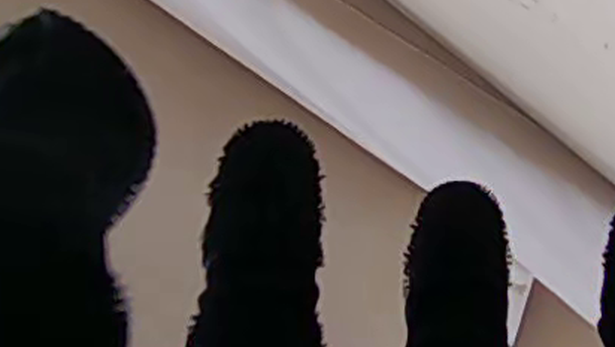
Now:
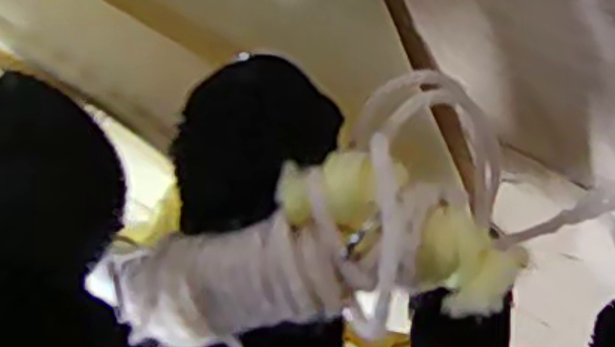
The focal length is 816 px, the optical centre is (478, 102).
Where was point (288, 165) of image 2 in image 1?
moved
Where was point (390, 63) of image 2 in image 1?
out of view
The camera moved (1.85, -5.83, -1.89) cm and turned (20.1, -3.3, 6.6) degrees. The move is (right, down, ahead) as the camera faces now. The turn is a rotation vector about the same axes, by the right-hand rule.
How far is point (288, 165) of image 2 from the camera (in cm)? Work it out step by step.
Same point in image 1: it moved, so can't triangulate
Depth ≈ 9.5 cm
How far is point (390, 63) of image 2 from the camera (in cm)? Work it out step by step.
Same point in image 1: out of view, so can't triangulate
Depth ≈ 14.5 cm
